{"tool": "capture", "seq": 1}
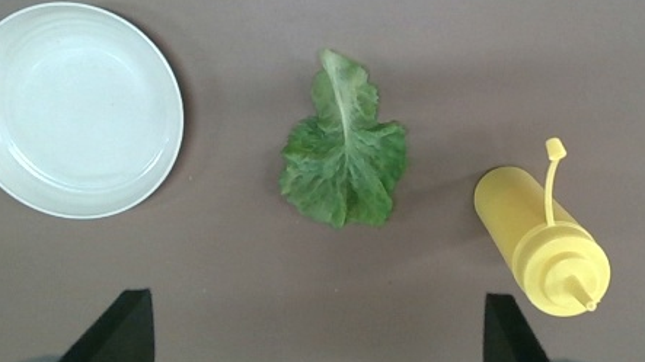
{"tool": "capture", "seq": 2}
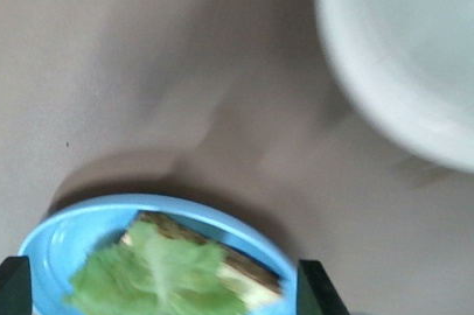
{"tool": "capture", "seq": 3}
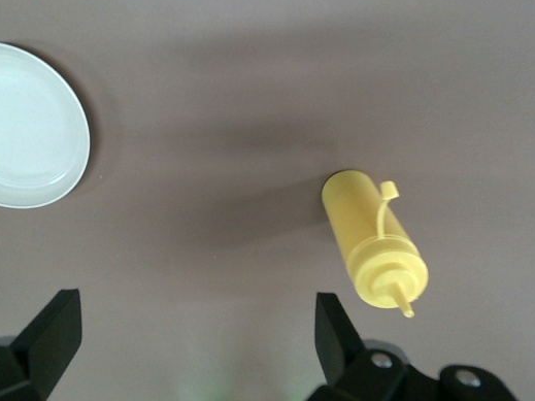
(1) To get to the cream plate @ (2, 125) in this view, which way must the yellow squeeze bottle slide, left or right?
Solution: Left
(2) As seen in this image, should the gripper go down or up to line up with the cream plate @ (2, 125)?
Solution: Up
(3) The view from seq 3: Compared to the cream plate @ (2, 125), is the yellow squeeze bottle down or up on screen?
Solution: Down
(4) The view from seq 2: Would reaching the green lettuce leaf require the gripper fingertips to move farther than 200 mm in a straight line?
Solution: No
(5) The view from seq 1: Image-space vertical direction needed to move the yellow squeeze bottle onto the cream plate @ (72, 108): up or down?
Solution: Up
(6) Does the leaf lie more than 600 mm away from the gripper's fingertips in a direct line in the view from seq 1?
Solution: No
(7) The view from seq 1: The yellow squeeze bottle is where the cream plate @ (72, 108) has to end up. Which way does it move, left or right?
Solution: Right
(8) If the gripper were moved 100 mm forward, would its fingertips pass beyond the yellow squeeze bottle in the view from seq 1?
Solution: No
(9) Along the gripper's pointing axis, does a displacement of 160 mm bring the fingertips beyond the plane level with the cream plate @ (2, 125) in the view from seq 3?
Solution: No
